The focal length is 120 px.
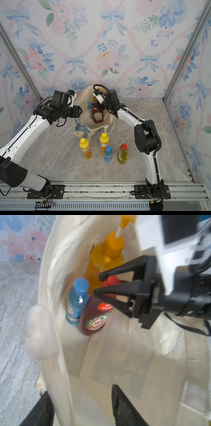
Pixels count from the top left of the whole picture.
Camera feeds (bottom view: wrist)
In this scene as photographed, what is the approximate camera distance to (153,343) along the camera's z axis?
0.29 metres

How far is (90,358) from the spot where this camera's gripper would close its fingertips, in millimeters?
258

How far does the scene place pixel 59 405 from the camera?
78mm

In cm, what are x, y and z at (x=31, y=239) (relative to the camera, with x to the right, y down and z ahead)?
(-23.8, -24.3, 34.6)

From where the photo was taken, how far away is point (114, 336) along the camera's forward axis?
356mm

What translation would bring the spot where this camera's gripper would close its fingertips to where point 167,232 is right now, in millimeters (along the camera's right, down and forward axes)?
(69, -123, 22)

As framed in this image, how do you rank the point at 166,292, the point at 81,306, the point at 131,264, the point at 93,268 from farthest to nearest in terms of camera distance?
1. the point at 81,306
2. the point at 93,268
3. the point at 131,264
4. the point at 166,292

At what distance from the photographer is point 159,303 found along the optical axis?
162 millimetres

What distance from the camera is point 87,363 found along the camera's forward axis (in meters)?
0.34

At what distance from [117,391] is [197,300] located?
156 millimetres

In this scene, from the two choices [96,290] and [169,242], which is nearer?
[169,242]

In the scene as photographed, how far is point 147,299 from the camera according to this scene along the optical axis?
0.562 feet

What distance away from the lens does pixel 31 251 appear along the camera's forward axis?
376 millimetres

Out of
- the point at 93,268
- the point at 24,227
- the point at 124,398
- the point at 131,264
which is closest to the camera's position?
the point at 124,398

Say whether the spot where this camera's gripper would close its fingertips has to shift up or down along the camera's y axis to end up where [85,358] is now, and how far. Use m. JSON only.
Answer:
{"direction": "down", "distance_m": 0.053}

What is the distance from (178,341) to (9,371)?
0.40 meters

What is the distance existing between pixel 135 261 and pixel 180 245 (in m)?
0.08

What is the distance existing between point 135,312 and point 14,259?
0.45 meters

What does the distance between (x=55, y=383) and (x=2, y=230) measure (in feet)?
1.43

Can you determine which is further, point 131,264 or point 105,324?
point 105,324

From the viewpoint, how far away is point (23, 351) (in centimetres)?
29.3

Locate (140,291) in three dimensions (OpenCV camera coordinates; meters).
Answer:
(0.044, -0.035, 0.167)

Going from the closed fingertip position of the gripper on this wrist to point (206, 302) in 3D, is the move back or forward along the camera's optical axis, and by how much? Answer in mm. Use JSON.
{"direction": "forward", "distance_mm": 83}

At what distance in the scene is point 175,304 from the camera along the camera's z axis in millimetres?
180

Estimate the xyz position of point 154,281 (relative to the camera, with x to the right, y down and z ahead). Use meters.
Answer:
(0.063, -0.049, 0.173)

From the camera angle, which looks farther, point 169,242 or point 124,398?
point 169,242

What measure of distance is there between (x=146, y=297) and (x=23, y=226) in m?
0.39
